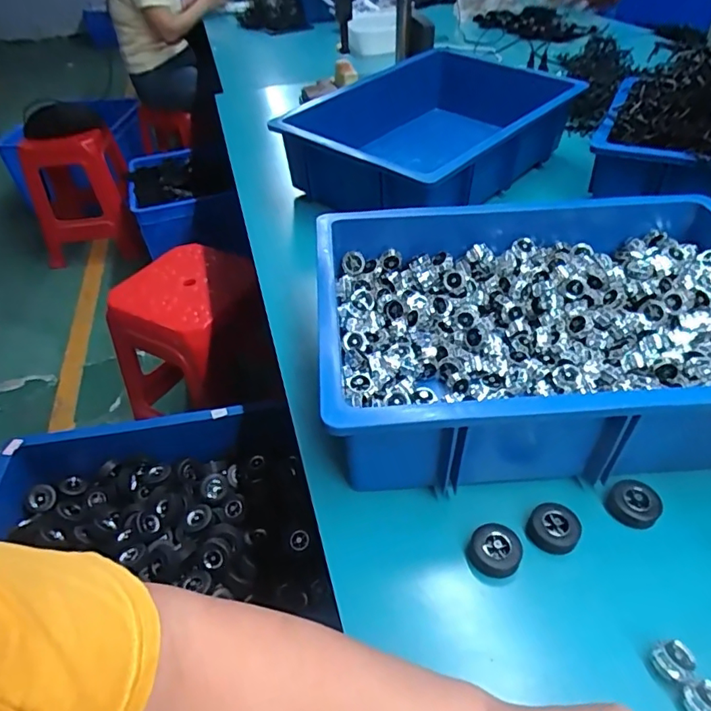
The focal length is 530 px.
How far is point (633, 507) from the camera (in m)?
0.41
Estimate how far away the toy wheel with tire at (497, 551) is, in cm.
39.0
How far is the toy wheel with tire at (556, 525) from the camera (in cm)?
40.5
